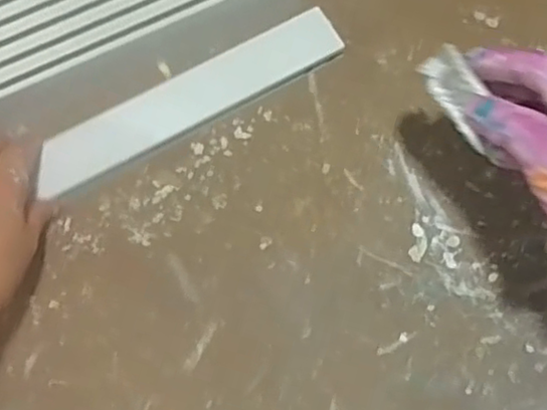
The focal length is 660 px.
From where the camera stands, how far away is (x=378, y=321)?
443mm

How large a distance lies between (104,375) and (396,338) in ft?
0.654

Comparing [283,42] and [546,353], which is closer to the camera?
[546,353]

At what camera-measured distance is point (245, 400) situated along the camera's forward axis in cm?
42.3

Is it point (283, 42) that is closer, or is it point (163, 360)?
point (163, 360)

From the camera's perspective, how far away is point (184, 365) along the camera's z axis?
1.422 ft

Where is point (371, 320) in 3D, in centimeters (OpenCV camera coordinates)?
(6.8, 8.0, 44.3)

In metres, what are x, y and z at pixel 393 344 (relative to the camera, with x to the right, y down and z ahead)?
(0.082, 0.096, 0.437)

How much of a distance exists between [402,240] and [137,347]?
0.199m

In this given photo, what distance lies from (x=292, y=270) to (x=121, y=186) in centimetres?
13.9

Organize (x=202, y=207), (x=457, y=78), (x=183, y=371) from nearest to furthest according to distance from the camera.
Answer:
(x=457, y=78), (x=183, y=371), (x=202, y=207)

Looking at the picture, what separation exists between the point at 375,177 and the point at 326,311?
4.25 inches

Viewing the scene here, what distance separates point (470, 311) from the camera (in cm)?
44.7

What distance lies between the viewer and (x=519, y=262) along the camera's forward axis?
1.505ft

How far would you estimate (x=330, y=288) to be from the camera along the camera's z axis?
0.451m

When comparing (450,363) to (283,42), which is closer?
(450,363)

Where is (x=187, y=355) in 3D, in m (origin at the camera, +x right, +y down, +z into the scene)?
(-0.058, 0.102, 0.436)

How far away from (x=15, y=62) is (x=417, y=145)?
295 mm

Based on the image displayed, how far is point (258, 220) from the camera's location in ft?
1.553

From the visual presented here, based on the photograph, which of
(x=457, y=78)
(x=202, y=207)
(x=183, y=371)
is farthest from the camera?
(x=202, y=207)

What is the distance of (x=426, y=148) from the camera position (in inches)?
19.45

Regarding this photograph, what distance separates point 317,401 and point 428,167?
190 mm

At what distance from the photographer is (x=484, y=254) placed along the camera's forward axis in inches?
18.11
